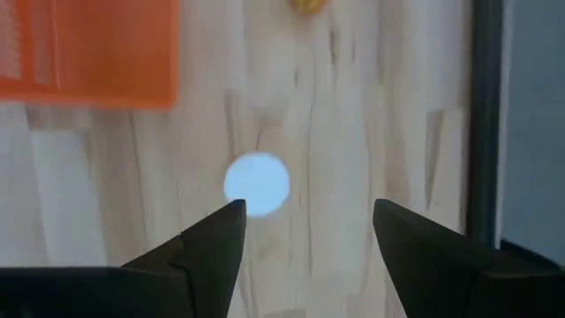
<question>Say whether the arm needs to shift left or right to align with the basket at pixel (89, 49).</question>
<answer>Left, as far as I can tell.</answer>
<question>Along the direction of approach, how far does the basket at pixel (89, 49) lie ahead of the tips? Report lengths in cm.</question>
<answer>Around 15 centimeters to go.</answer>
